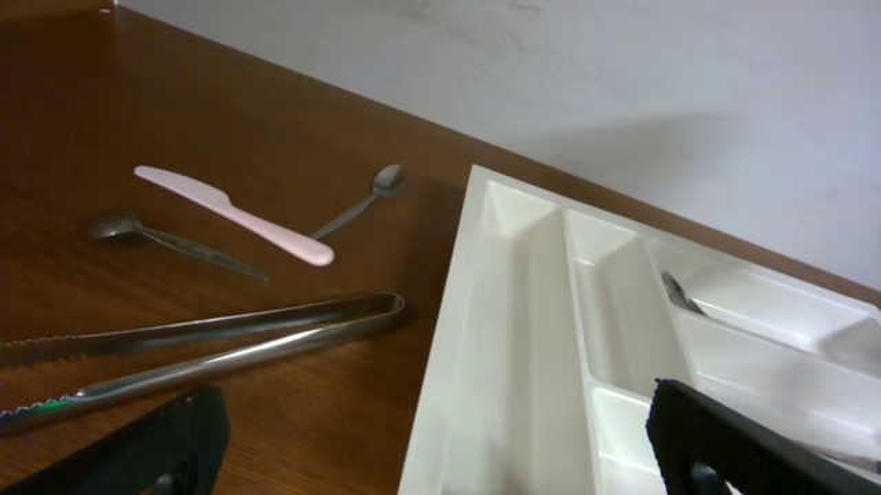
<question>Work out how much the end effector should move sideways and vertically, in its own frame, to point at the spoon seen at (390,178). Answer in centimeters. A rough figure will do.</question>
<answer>Left 5 cm, down 7 cm</answer>
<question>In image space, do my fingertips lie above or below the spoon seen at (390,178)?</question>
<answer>Below</answer>
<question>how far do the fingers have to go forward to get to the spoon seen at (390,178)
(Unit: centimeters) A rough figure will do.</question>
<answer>38 cm</answer>
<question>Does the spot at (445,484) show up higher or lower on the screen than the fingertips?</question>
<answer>Lower</answer>
